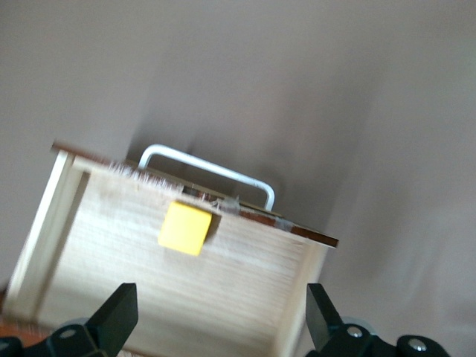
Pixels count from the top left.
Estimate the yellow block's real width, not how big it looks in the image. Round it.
5 centimetres
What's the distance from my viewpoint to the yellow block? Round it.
33 centimetres
